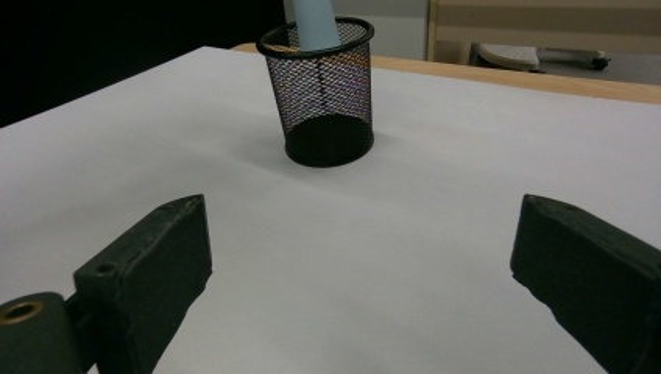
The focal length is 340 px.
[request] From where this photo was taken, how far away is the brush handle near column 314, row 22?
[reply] 26.7 centimeters
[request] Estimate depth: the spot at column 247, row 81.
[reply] 46.7 centimeters
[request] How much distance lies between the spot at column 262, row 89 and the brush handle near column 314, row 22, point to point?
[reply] 18.6 centimeters
